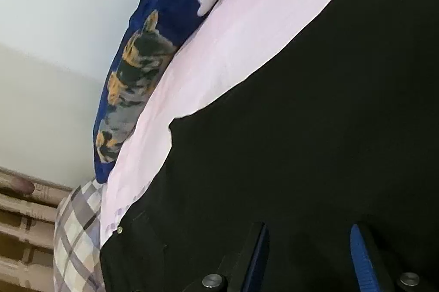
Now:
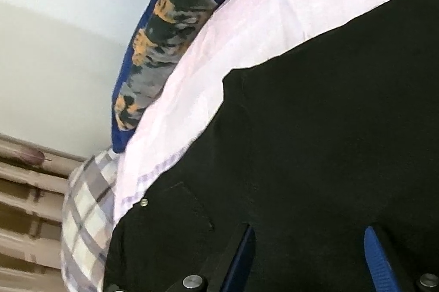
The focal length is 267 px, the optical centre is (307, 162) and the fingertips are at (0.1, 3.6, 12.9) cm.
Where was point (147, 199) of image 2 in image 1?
[122, 227]
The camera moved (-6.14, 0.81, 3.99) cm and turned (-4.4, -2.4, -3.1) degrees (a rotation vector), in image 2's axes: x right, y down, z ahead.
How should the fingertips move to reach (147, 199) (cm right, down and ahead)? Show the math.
In image 1: (122, 227)
Lens distortion: too large to triangulate
Depth ≈ 29.0 cm
Right of the camera ≈ -20.1 cm
Down from the camera ≈ 4.6 cm
From the fingertips = (right, down, depth) − fingertips = (-20.1, 4.6, 29.0) − (0.1, 3.6, 12.9) = (-20.2, 1.0, 16.1) cm
Would closing now pinch that exact spot? no
